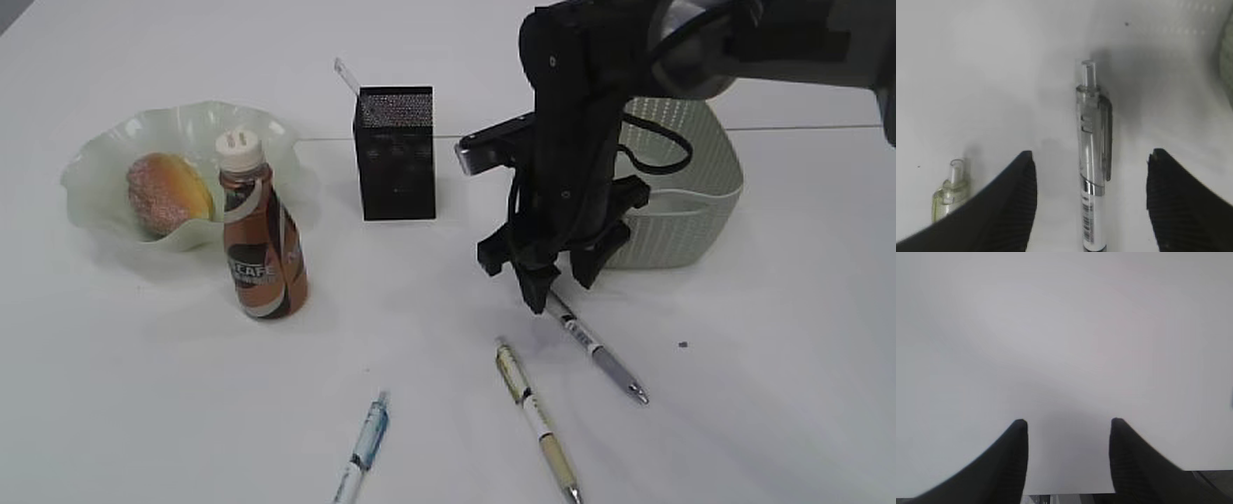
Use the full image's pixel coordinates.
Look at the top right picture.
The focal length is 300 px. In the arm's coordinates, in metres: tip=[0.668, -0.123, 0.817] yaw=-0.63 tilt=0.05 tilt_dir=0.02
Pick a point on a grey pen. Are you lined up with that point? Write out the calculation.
Grey pen: pixel (1093, 161)
Going straight down, the gripper lands at: (1089, 143)
Offset right in the picture: about 0.001 m
Offset up in the picture: about -0.009 m
Picture right, in the arm's axes = (cos(yaw), sin(yaw)) = (cos(-0.63), sin(-0.63)) = (0.808, -0.589)
Picture up, in the arm's axes = (-sin(yaw), cos(yaw)) = (0.589, 0.808)
Move = offset right * picture right + offset up * picture up = 0.001 * (0.808, -0.589) + (-0.009) * (0.589, 0.808) = (-0.004, -0.008) m
Goal = tip + move = (0.668, -0.123) + (-0.004, -0.008) = (0.664, -0.131) m
Distance to move = sqrt((-0.004)^2 + (-0.008)^2) = 0.009 m
Lined up (within 0.02 m)? 0.009 < 0.02, so yes
